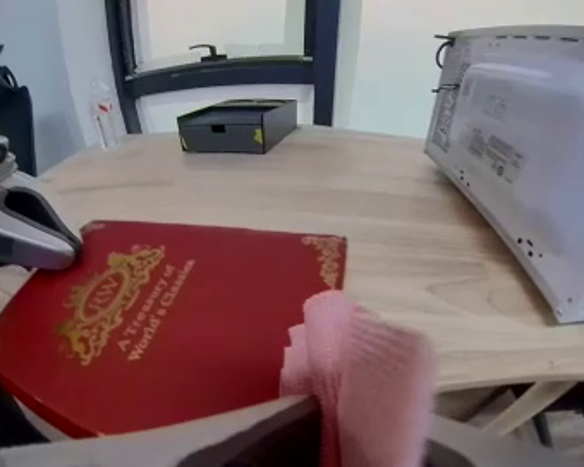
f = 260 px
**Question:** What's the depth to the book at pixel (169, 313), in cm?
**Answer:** about 15.6 cm

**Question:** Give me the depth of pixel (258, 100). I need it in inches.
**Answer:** about 27.5 in

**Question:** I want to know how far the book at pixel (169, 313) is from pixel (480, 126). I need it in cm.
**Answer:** about 36.4 cm

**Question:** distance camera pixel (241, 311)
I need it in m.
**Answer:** about 0.153 m

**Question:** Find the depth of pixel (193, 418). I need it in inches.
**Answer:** about 4.0 in

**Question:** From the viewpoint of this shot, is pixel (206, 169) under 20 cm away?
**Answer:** no

